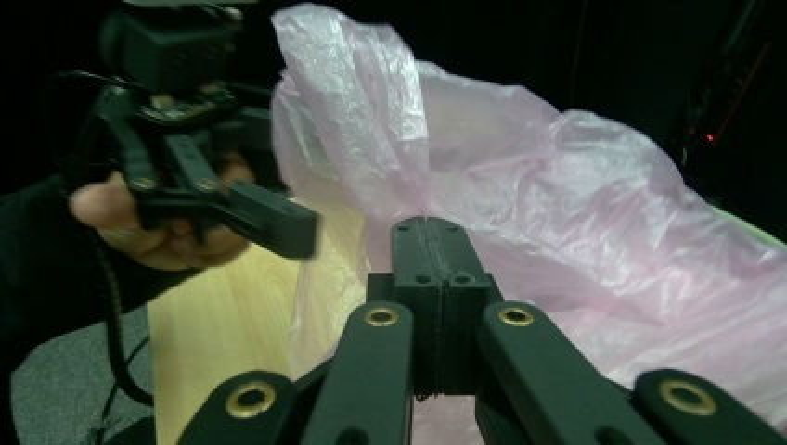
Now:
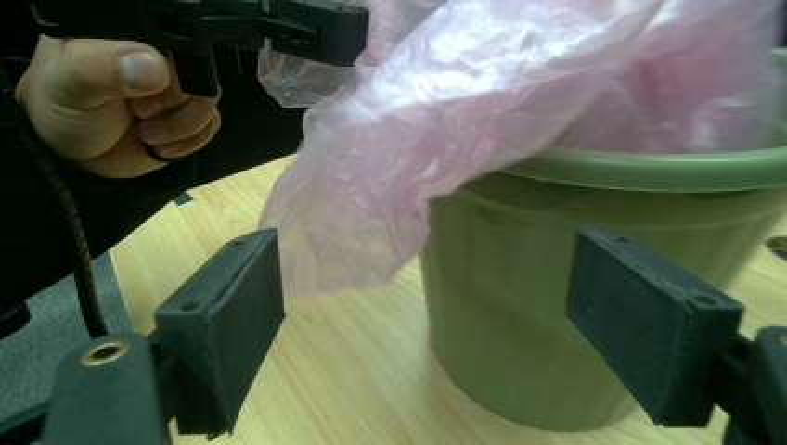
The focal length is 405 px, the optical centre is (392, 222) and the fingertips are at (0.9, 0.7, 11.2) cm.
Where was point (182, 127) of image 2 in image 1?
[207, 246]
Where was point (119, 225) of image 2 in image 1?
[150, 292]
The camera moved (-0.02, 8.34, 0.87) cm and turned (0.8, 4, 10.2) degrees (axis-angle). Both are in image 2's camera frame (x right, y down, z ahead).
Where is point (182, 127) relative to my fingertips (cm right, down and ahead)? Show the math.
Match in image 1: (207, 246)
Lens distortion: small
With the camera's turn undone = (207, 246) rotated by (-0.8, -4, -10.2) degrees = (180, 289)
Disparity in y = 289 − 127 = 162 px
Pixels from centre = 289 − 222 = 67 px
Depth = (focal length × move down − pixels from centre × move ahead) ÷ disparity = (405 × 8.34 − 67 × 0.87) ÷ 162 = (3377.7 − 58.29) ÷ 162 = 3319.41 ÷ 162 = 20.5 cm
Right of the camera = (x − centre x) × depth ÷ focal length = (182 − 392) × 20.5 ÷ 405 = -10.6 cm
Down from the camera = (y − centre y) × depth ÷ focal length = (127 − 222) × 20.5 ÷ 405 = -4.8 cm
From the fingertips = (right, down, depth) − fingertips = (-10.6, -4.8, 20.5) − (0.9, 0.7, 11.2) = (-11.5, -5.5, 9.3) cm
Between the fingers? no
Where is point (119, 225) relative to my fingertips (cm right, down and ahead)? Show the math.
Match in image 1: (150, 292)
Lens distortion: small
With the camera's turn undone = (150, 292) rotated by (-0.8, -4, -10.2) degrees = (127, 347)
Disparity in y = 347 − 225 = 122 px
Pixels from centre = 347 − 222 = 125 px
Depth = (focal length × move down − pixels from centre × move ahead) ÷ disparity = (405 × 8.34 − 125 × 0.87) ÷ 122 = (3377.7 − 108.75) ÷ 122 = 3268.95 ÷ 122 = 26.8 cm
Right of the camera = (x − centre x) × depth ÷ focal length = (119 − 392) × 26.8 ÷ 405 = -18.1 cm
Down from the camera = (y − centre y) × depth ÷ focal length = (225 − 222) × 26.8 ÷ 405 = 0.2 cm
From the fingertips = (right, down, depth) − fingertips = (-18.1, 0.2, 26.8) − (0.9, 0.7, 11.2) = (-19.0, -0.5, 15.6) cm
Between the fingers? no
